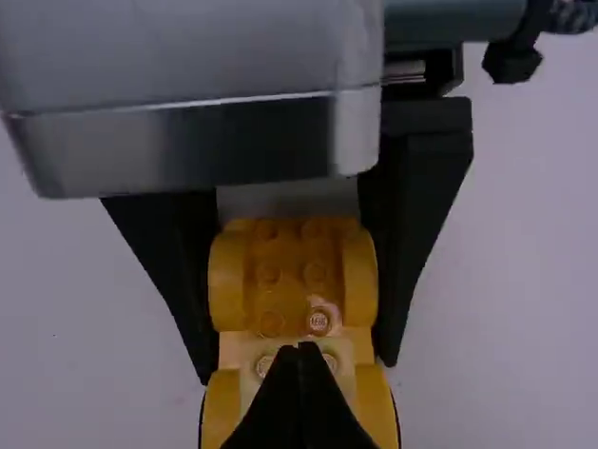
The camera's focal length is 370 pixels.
[request] If you stretched a string from point column 97, row 438 straight to the stubby amber-wheeled car @ column 292, row 296, how long would it be?
A) 0.235 m
B) 0.145 m
C) 0.089 m
[reply] C)
[request] Work out which of point column 544, row 378 and the stubby amber-wheeled car @ column 292, row 296 is closer to the camera.
A) point column 544, row 378
B) the stubby amber-wheeled car @ column 292, row 296
[reply] B)
[request] Could you check if point column 260, row 360 is closer to the camera than 0.05 m?
A) No
B) Yes
[reply] A)
[request] Depth estimate for point column 124, row 395, please.
A) 0.075 m
B) 0.042 m
C) 0.023 m
D) 0.135 m
[reply] D)
[request] Length of the straight line joining point column 124, row 395 and point column 515, row 179?
A) 0.361 m
B) 0.187 m
C) 0.097 m
D) 0.050 m
[reply] B)
[request] Is the gap between the camera and point column 19, row 324 smaller than 0.08 m?
A) No
B) Yes
[reply] A)
[request] Would point column 97, row 438 be more than 0.26 m from the camera in this shot?
A) No
B) Yes
[reply] A)
